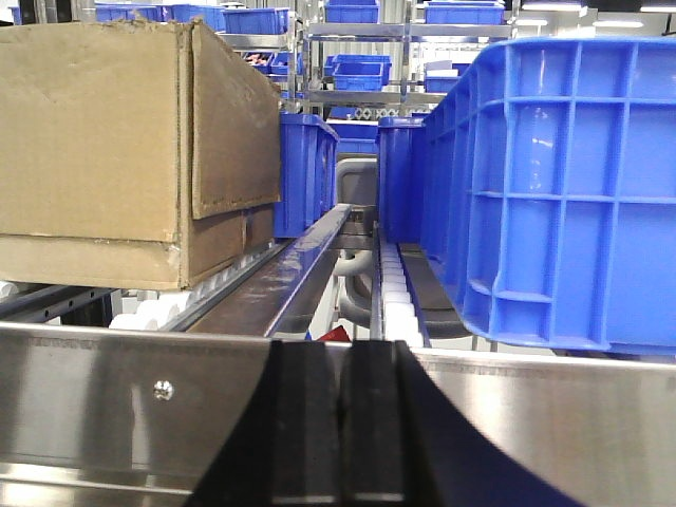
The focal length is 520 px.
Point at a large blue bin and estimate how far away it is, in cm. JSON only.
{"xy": [560, 191], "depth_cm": 27.8}
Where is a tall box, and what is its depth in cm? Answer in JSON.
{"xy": [94, 127], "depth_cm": 38.3}
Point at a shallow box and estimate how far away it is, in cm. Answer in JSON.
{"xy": [94, 261], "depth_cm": 39.7}
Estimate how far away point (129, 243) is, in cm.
39.2
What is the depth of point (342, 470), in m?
0.074
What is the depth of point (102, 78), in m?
0.378
